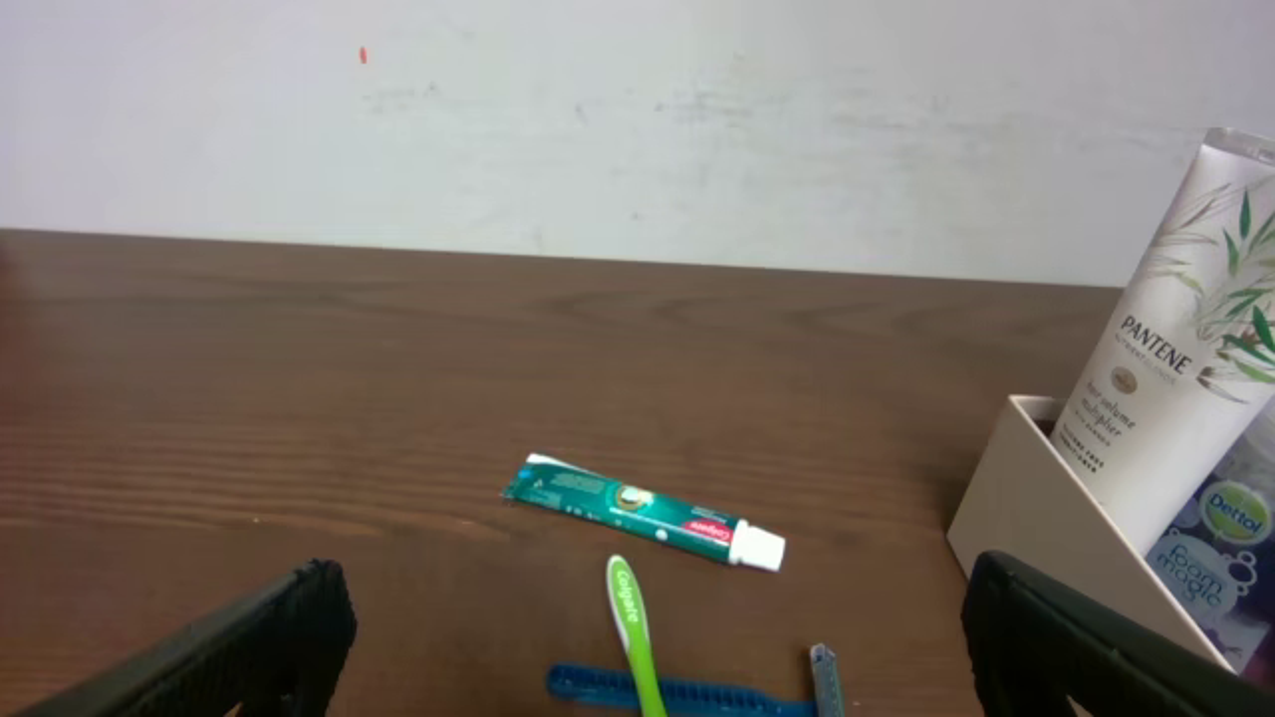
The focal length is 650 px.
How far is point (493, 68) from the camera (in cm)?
52.5
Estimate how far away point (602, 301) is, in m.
0.54
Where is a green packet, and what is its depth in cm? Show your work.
Pixel: (554, 486)
Edges: (516, 474), (782, 553)
Apparent span = √((782 - 516)² + (553 - 474)²) = 277 px
Physical span ≈ 14.1 cm
Distance from the camera = focal length · physical span / apparent span = 650 · 14.1 / 277 = 33.1 cm
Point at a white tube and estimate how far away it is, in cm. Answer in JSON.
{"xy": [1176, 387], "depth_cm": 22.3}
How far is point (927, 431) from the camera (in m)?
0.42
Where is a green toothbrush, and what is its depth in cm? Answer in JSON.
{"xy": [622, 580], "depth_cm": 28.0}
